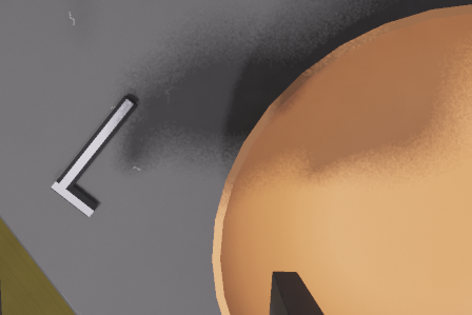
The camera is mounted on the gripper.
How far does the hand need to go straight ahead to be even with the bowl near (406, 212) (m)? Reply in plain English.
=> Moving straight along its axis, the tool tip reaches the level of the bowl near (406, 212) after 0.090 meters.
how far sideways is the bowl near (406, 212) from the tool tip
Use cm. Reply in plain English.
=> The left/right displacement of the bowl near (406, 212) relative to the tool tip is 10.9 centimeters right.
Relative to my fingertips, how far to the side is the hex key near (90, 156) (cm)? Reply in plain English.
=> Measured left/right from the fingertips, the hex key near (90, 156) sits 2.9 centimeters left.
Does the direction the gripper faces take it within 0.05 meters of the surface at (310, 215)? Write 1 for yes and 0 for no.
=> 0
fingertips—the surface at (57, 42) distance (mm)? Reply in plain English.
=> The straight-line distance between the gripper tips and the surface at (57, 42) is 124 millimeters.
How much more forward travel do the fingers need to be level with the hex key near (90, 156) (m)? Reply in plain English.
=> The forward offset of the hex key near (90, 156) from the gripper's fingertips along the gripper's pointing direction is 0.089 meters.
